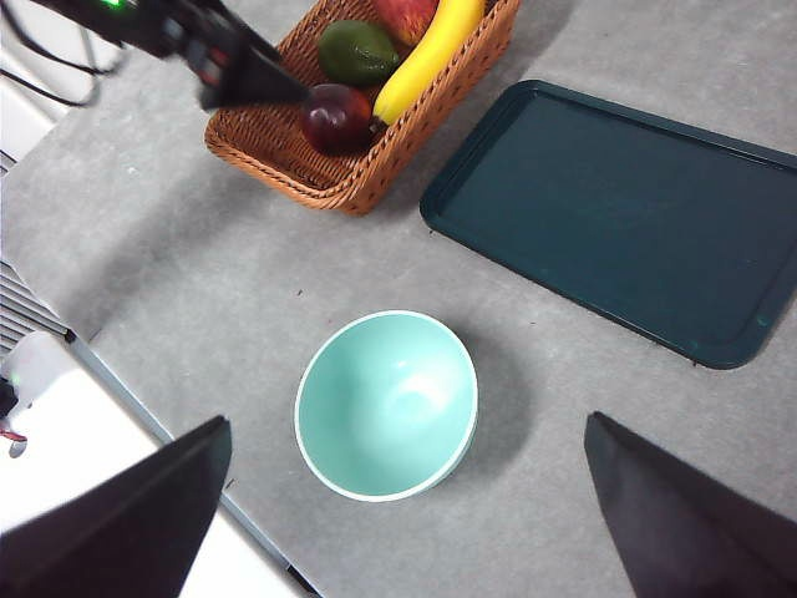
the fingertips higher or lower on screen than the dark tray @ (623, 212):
lower
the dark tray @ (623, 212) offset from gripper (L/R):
155 mm to the right
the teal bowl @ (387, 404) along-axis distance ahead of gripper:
242 mm
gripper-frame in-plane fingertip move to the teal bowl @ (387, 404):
15 mm to the left / 144 mm down
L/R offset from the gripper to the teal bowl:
15 mm to the left
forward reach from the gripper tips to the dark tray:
298 mm
